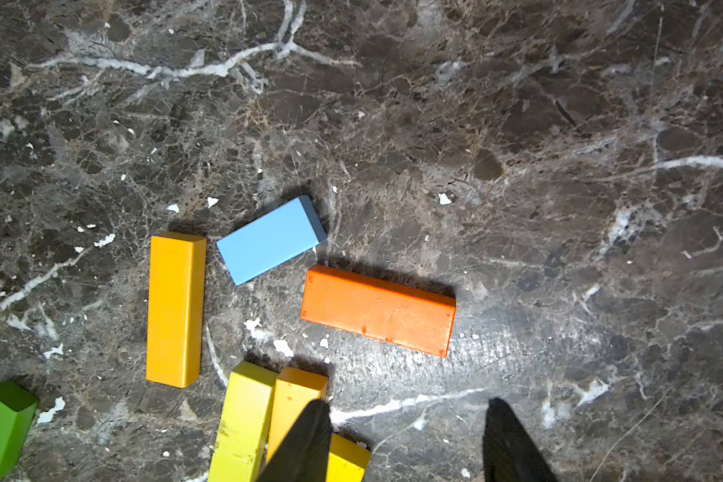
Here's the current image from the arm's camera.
<question>Are the gripper fingertips closer than 20 cm to the light blue block located at (271, 239)?</question>
<answer>Yes.</answer>
<question>What side-to-side motion aligns the claw with the orange block located at (377, 309) in centimeters?</question>
<answer>1.6 cm left.</answer>
<question>What advance is still needed to bring the fingertips level with the orange block located at (377, 309) in centimeters?</question>
<answer>10.1 cm.</answer>
